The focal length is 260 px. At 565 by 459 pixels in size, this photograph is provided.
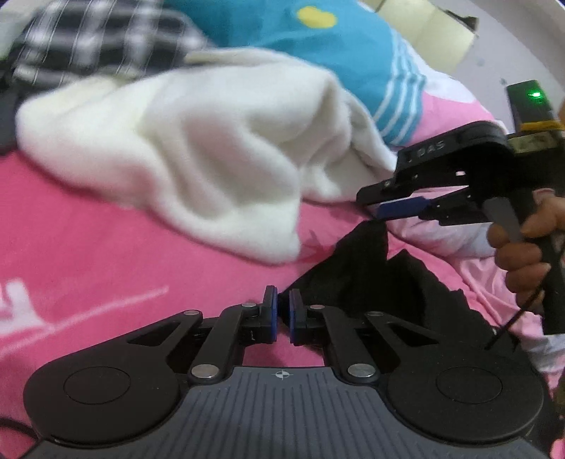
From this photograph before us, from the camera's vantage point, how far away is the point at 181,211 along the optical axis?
0.166 metres

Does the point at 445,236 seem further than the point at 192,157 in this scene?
Yes

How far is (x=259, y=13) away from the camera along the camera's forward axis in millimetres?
266

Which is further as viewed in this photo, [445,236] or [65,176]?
[445,236]

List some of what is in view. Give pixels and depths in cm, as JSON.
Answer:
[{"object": "crumpled black cloth garment", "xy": [374, 282], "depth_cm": 20.1}]

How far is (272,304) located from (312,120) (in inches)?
5.66

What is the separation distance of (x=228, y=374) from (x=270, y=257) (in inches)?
5.06

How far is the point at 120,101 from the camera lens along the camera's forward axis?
0.161 m

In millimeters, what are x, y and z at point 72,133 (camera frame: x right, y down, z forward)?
(-154, -71, 135)

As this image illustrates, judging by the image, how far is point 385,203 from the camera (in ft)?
0.769

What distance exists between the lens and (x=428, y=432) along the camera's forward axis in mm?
35

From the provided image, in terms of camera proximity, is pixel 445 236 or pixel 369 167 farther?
pixel 445 236

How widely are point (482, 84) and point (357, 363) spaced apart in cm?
253.3

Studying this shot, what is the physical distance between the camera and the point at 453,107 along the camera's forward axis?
35.8cm

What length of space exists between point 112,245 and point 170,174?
5.8cm

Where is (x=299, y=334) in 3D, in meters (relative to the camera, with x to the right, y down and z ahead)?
(0.006, 0.041, 0.097)

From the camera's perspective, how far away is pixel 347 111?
231 mm

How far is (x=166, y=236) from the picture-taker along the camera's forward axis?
160mm
